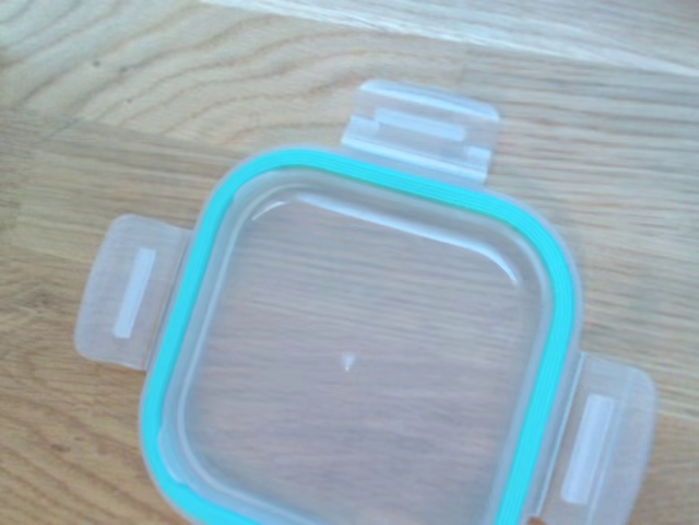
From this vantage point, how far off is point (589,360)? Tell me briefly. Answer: Roughly 20.3 cm.
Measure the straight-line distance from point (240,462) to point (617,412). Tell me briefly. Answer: Estimated: 12.0 cm.
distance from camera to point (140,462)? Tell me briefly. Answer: Around 22.7 cm.
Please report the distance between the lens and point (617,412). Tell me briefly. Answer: Close to 19.9 cm.
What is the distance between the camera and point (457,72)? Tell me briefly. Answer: Around 22.0 cm.
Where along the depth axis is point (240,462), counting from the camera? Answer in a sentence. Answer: It's about 21.7 cm away.
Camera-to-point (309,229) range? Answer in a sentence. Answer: I'd estimate 22.4 cm.
